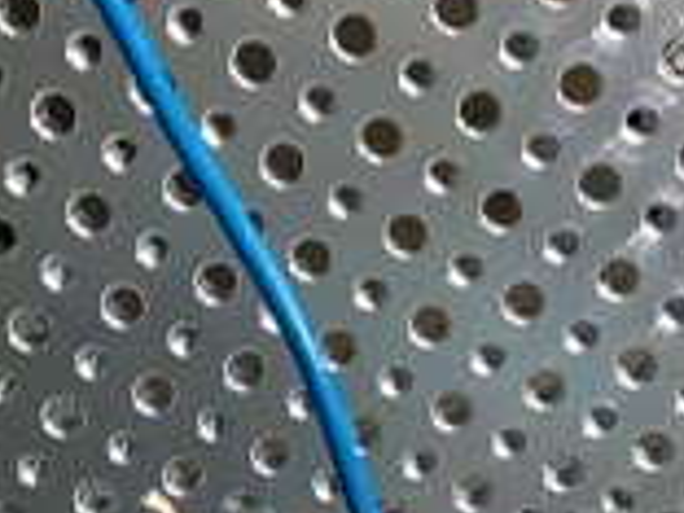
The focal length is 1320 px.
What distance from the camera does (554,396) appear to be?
0.279 m

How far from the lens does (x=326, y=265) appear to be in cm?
27.5

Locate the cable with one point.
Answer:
(238, 221)

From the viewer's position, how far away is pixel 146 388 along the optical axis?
282mm

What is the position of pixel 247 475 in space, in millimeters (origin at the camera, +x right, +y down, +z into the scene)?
(-20, 47, 283)

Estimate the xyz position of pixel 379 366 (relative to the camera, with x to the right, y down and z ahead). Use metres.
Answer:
(0.008, 0.023, 0.276)

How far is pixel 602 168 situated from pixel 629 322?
32mm

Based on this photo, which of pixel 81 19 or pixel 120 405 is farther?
pixel 120 405

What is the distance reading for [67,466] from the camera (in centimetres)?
28.3

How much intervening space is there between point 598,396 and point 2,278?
126 millimetres

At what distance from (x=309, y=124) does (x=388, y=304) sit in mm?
40

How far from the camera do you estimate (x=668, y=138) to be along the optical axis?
0.262 metres

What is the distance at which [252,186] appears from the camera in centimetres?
26.6

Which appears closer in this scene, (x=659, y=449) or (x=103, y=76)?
(x=103, y=76)

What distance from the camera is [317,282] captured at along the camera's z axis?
0.890 ft

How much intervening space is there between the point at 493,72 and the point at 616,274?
51 mm

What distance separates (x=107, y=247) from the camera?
270 mm
